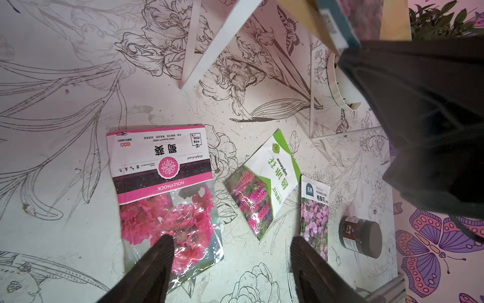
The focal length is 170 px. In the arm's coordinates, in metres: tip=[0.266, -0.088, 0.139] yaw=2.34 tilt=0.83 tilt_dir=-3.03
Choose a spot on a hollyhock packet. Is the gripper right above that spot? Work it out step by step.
Hollyhock packet: at (162, 188)
Spot straight below the gripper: (174, 209)
Gap right in the image ≈ -0.015 m
Gap up in the image ≈ 0.024 m
Image right, in the arm's axes = (cos(yaw), sin(yaw)) = (cos(2.34), sin(2.34)) = (-0.696, 0.718)
Image up, in the arm's axes = (-sin(yaw), cos(yaw)) = (-0.718, -0.696)
Move = gap right · image right + gap up · image up = -0.015 · (-0.696, 0.718) + 0.024 · (-0.718, -0.696) = (-0.007, -0.027) m
Goal = tip + move = (0.266, -0.088) + (-0.007, -0.027) = (0.259, -0.115) m
Length of the move = √((-0.007)² + (-0.027)²) = 0.028 m
Lined up (within 0.02 m)? 0.028 ≥ 0.02, so no
